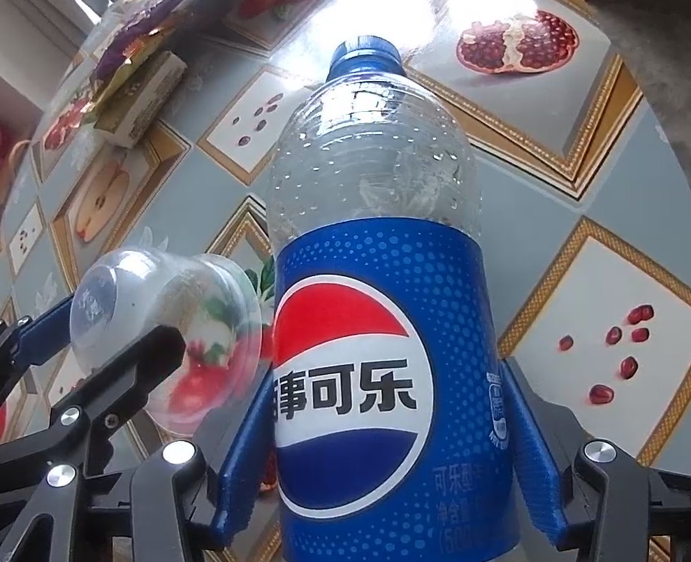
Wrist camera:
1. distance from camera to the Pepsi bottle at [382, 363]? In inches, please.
3.5 inches.
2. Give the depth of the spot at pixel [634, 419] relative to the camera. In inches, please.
4.3 inches.
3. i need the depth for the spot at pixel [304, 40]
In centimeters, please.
Approximately 24.4 centimeters.
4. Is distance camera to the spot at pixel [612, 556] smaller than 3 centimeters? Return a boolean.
False
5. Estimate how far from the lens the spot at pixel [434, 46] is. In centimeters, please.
Roughly 19.6 centimeters from the viewpoint.
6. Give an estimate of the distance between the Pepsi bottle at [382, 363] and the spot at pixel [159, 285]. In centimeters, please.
It's about 9.8 centimeters.
